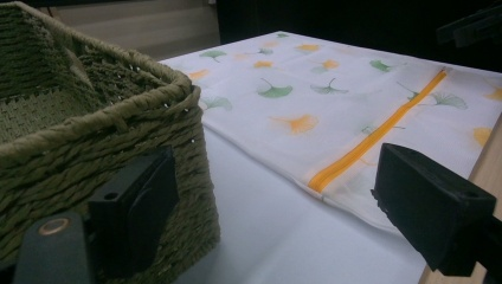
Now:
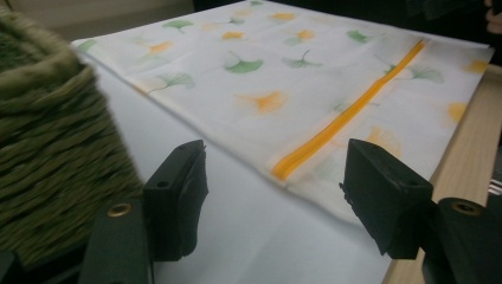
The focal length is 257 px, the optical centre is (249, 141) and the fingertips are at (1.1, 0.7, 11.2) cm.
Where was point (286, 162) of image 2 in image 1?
[321, 176]
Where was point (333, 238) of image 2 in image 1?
[368, 244]
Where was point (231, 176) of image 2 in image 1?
[271, 187]
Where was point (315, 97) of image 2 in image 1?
[343, 120]
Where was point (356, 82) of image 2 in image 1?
[382, 107]
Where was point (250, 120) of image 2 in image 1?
[285, 139]
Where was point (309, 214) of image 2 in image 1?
[345, 222]
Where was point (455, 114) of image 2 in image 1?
[480, 138]
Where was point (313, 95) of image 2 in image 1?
[341, 118]
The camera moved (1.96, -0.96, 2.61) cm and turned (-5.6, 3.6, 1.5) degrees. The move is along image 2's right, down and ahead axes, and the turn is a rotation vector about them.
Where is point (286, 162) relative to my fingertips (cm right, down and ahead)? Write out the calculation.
In image 1: (321, 176)
Lens distortion: small
With the camera's turn undone = (321, 176) rotated by (5.6, -3.6, -1.5) degrees = (304, 149)
Parallax in x = 304 - 286 = 18 px
Pixels from centre = 304 - 249 = 55 px
Depth = (focal length * move right - pixels from centre * move ahead) / parallax = (257 * 1.96 - 55 * 2.61) / 18 = (503.72 - 143.55) / 18 = 360.17 / 18 = 20.0 cm
Right of the camera = (x - centre x) * depth / focal length = (286 - 249) * 20.0 / 257 = 2.9 cm
Down from the camera = (y - centre y) * depth / focal length = (162 - 141) * 20.0 / 257 = 1.6 cm
From the fingertips = (right, down, depth) - fingertips = (2.9, 1.6, 20.0) - (1.1, 0.7, 11.2) = (1.8, 0.9, 8.8) cm
Between the fingers? no
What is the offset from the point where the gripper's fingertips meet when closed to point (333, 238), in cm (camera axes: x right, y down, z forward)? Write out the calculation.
In image 1: (368, 244)
Lens distortion: small
With the camera's turn undone = (368, 244) rotated by (5.6, -3.6, -1.5) degrees = (348, 211)
Parallax in y = 211 - 238 = -27 px
Pixels from centre = 211 - 141 = 70 px
Depth = (focal length * move down - pixels from centre * move ahead) / parallax = (257 * (-0.96) - 70 * 2.61) / (-27) = (-246.72 - 182.7) / (-27) = -429.42 / (-27) = 15.9 cm
Right of the camera = (x - centre x) * depth / focal length = (333 - 249) * 15.9 / 257 = 5.2 cm
Down from the camera = (y - centre y) * depth / focal length = (238 - 141) * 15.9 / 257 = 6.0 cm
From the fingertips = (right, down, depth) - fingertips = (5.2, 6.0, 15.9) - (1.1, 0.7, 11.2) = (4.1, 5.3, 4.7) cm
Between the fingers? no
